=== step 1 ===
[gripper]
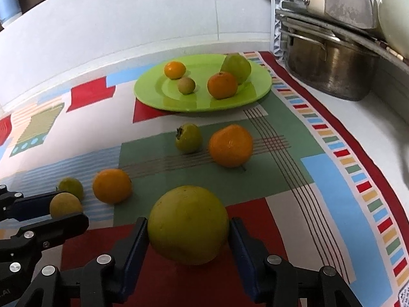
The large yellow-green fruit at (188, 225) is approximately 5cm in width.
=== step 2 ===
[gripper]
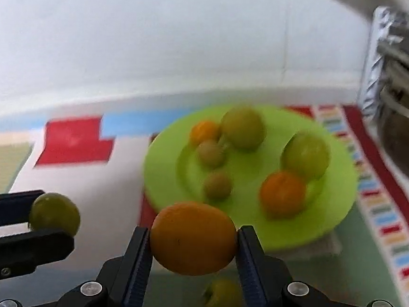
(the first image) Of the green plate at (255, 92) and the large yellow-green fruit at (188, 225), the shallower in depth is the large yellow-green fruit.
